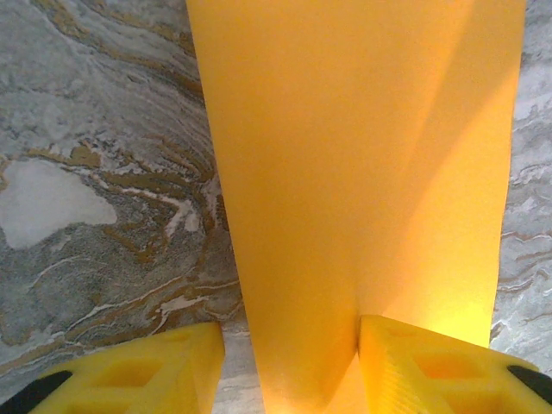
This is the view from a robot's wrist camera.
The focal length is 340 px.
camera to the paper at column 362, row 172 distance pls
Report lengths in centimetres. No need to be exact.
Roughly 9 centimetres

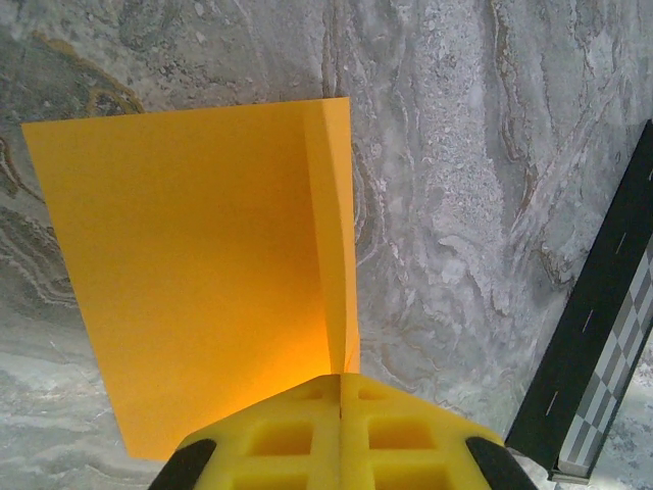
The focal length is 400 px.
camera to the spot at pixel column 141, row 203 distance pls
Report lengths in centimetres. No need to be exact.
Roughly 10 centimetres

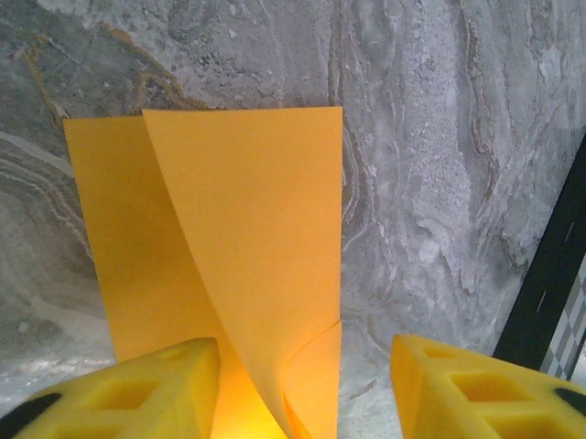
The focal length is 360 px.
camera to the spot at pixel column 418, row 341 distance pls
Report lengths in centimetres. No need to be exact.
Roughly 8 centimetres

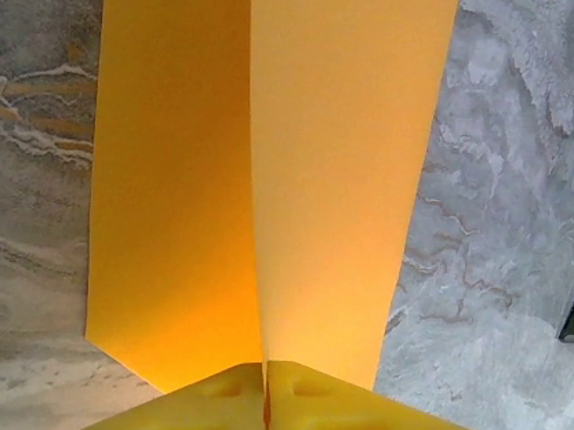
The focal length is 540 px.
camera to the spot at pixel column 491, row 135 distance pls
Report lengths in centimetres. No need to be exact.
Roughly 19 centimetres

